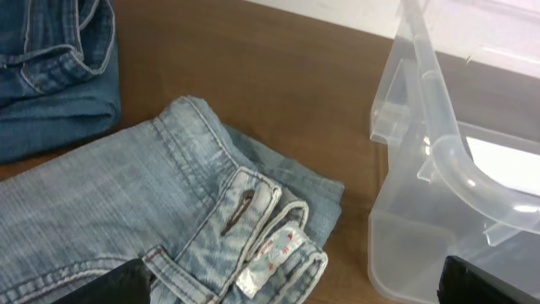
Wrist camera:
Determine the displacement, expressed in the gripper frame, that brings the fingertips to the container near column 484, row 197. For the tool tip to get to the container, move it 7.1 cm to the right, 1.3 cm up and 2.4 cm forward.
Please report the left/right offset of the jeans near column 60, row 107 from the gripper. The left-right offset of the jeans near column 60, row 107 with respect to the end effector is 18.6 cm to the left.
How far does the light denim near column 134, row 198 sit to either side of the jaws? The lateral offset of the light denim near column 134, row 198 from the gripper fingertips is 10.3 cm to the left.
Would moving the gripper 6.5 cm in its pointing direction leave it still before the jeans near column 60, row 107? Yes.
Does the robot need to move its hand up or down, as its camera sees things, to point at the jeans near column 60, row 107? Judging by the wrist camera, the tool tip reaches alignment with the jeans near column 60, row 107 by moving up.
